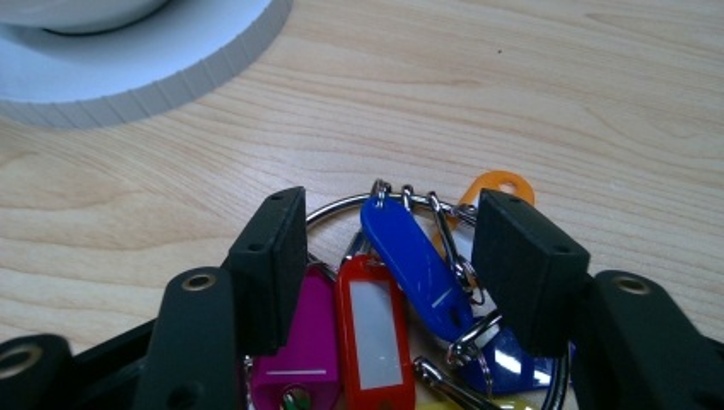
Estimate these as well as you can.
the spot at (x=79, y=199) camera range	14.0 cm.
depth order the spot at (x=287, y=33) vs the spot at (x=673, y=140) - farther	The spot at (x=287, y=33).
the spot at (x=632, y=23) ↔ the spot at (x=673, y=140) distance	7.0 cm.
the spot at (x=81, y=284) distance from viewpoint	12.4 cm.
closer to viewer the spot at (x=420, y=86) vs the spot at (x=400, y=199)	The spot at (x=400, y=199).
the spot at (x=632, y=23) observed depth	17.5 cm.
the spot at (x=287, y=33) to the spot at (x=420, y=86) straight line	7.2 cm.
